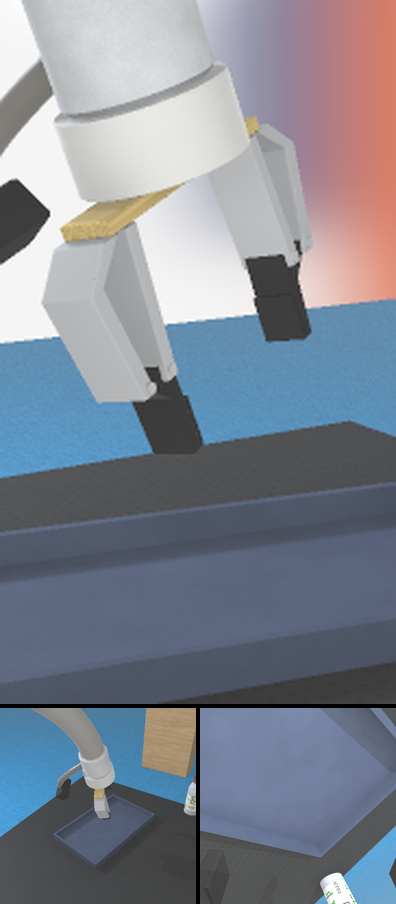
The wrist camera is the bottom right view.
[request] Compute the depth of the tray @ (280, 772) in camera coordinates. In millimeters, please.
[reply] 177
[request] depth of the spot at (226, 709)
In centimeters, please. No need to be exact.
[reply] 13
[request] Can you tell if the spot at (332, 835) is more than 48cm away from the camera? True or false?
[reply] False
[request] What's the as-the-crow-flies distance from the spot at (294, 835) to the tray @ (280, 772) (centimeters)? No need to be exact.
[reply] 9
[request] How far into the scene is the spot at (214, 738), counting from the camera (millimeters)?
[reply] 140
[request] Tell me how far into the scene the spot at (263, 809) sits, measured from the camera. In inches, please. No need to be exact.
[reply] 8
